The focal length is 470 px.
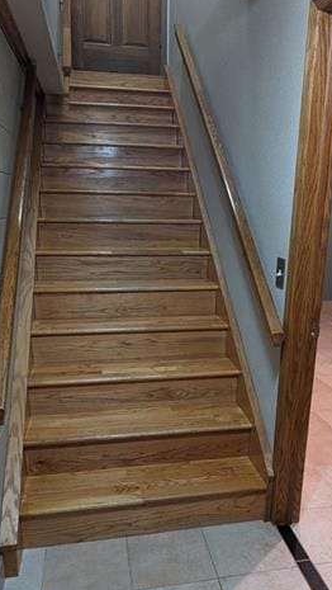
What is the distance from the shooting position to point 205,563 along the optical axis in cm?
172

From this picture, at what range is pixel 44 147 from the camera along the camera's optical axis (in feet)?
10.9

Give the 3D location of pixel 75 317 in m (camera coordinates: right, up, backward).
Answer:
(-0.48, -0.13, -2.53)

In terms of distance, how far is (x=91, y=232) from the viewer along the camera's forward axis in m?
2.96

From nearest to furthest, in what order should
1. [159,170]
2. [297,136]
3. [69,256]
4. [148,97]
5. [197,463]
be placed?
1. [297,136]
2. [197,463]
3. [69,256]
4. [159,170]
5. [148,97]

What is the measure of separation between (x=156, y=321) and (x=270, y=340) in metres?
0.75

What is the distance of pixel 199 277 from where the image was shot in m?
2.86

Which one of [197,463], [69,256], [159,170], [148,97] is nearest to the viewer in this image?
[197,463]

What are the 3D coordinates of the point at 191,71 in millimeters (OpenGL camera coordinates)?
(178, 1456, -3270)

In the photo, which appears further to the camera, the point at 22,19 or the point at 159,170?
the point at 159,170

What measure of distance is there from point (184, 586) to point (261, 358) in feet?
3.20

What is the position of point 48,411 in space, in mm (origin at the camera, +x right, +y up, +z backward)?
(-535, -539, -2158)

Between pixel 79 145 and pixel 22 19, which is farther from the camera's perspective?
pixel 79 145

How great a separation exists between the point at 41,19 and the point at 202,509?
220cm

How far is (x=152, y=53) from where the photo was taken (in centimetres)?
484

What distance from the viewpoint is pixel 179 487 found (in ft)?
6.32

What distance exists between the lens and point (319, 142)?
1656mm

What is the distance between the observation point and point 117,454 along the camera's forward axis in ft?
6.69

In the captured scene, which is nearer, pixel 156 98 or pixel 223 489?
pixel 223 489

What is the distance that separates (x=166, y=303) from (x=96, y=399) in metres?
0.70

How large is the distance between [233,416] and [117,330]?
716 mm

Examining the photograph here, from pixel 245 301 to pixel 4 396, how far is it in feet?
4.15

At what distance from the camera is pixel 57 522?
71.3 inches
